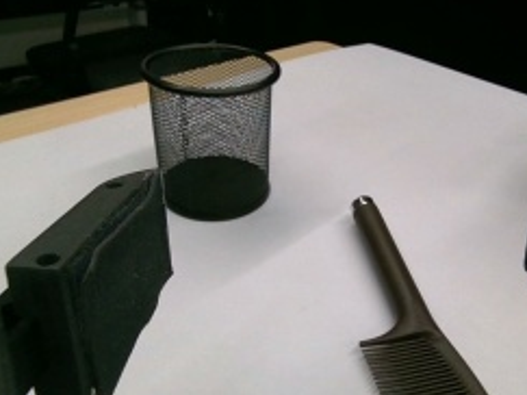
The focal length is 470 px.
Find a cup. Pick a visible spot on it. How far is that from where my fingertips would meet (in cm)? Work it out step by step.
Where the fingertips would meet: at (360, 204), depth ≈ 11.2 cm
Cup: at (211, 131), depth ≈ 29.3 cm
Forward = object depth - fingertip depth = 29.3 - 11.2 = 18.1 cm
Right of the fingertips ≈ -7.7 cm
Down from the fingertips ≈ -4.2 cm
Distance = sqrt(forward^2 + right^2 + down^2) = sqrt(18.1^2 + (-7.7)^2 + (-4.2)^2) = 20.1 cm
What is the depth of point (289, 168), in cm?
39.9
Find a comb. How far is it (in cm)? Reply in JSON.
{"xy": [417, 337], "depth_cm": 24.9}
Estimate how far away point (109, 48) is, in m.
1.200
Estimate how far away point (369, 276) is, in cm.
30.0
